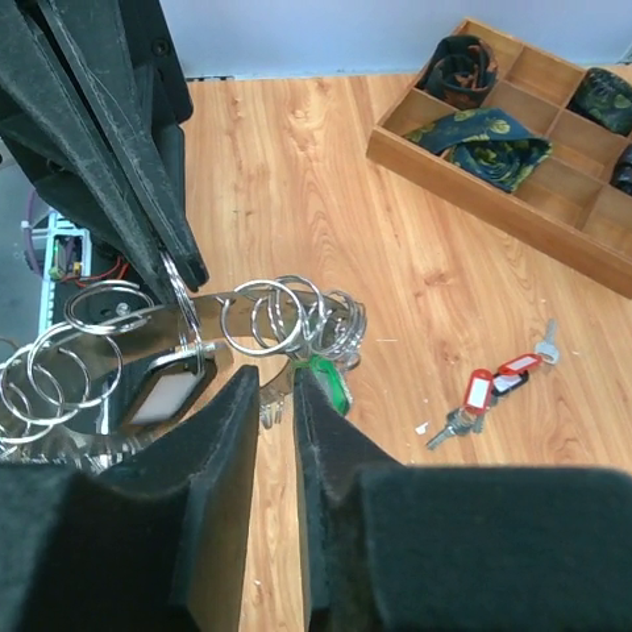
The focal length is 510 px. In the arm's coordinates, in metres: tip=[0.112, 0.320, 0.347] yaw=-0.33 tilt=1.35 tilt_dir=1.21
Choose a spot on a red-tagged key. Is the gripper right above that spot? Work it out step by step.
Red-tagged key: pixel (478, 394)
Where the gripper would land: (252, 511)
Gap right in the image ≈ 0.216 m
Gap up in the image ≈ 0.107 m
Image right, in the arm's axes = (cos(yaw), sin(yaw)) = (cos(-0.33), sin(-0.33)) = (0.946, -0.324)
Image up, in the arm's axes = (-sin(yaw), cos(yaw)) = (0.324, 0.946)
Move = gap right × image right + gap up × image up = 0.216 × (0.946, -0.324) + 0.107 × (0.324, 0.946) = (0.239, 0.031) m
Goal = tip + move = (0.112, 0.320) + (0.239, 0.031) = (0.351, 0.351) m
Distance to move = √(0.239² + 0.031²) = 0.241 m
Lined up (within 0.02 m)? 0.241 ≥ 0.02, so no
